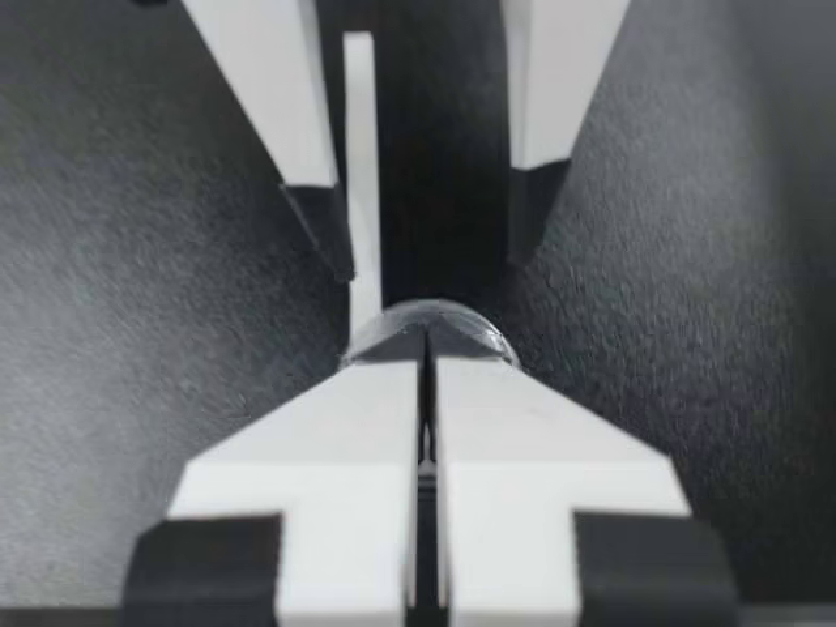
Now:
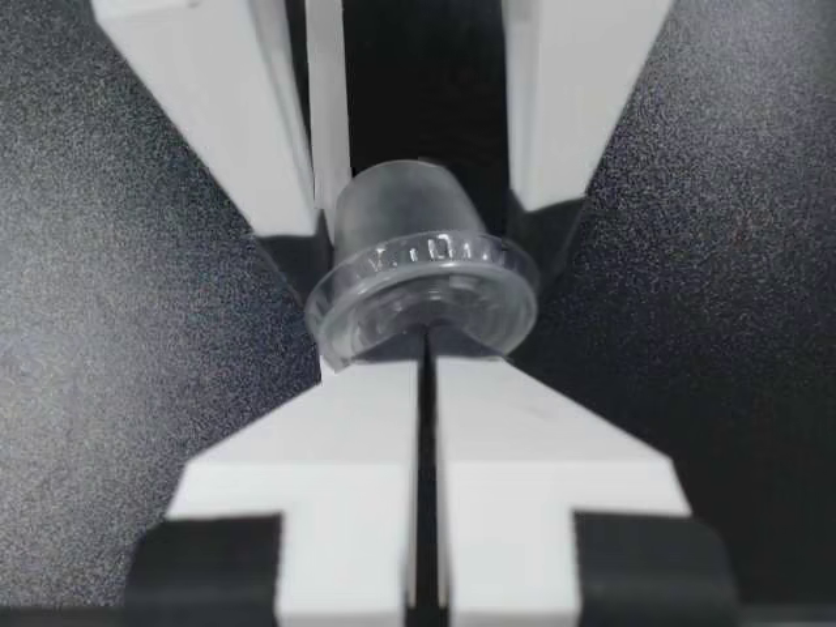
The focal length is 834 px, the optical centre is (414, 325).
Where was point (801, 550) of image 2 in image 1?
[746, 590]
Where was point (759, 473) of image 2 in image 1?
[711, 526]
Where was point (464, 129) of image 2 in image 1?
[474, 251]
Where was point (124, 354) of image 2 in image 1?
[199, 421]
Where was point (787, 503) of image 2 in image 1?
[734, 551]
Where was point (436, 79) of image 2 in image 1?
[452, 212]
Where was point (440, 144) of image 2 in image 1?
[455, 262]
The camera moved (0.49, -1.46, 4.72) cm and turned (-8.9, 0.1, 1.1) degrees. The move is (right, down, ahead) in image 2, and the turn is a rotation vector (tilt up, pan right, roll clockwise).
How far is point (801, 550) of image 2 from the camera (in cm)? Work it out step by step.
In image 1: (746, 590)
Lens distortion: small
Without the rotation = (746, 590) rotated by (8.9, -0.1, -1.1) degrees = (736, 447)
Shift in y = 447 − 550 = -103 px
Pixels from centre = 447 − 325 = 122 px
Depth = (focal length × move down − pixels from centre × move ahead) ÷ shift = (834 × (-1.46) − 122 × 4.72) ÷ (-103) = (-1217.64 − 575.84) ÷ (-103) = -1793.48 ÷ (-103) = 17.4 cm
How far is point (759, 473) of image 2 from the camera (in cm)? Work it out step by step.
In image 1: (711, 526)
Lens distortion: small
Without the rotation = (711, 526) rotated by (8.9, -0.1, -1.1) degrees = (705, 387)
Shift in y = 387 − 473 = -86 px
Pixels from centre = 387 − 325 = 62 px
Depth = (focal length × move down − pixels from centre × move ahead) ÷ shift = (834 × (-1.46) − 62 × 4.72) ÷ (-86) = (-1217.64 − 292.64) ÷ (-86) = -1510.28 ÷ (-86) = 17.6 cm
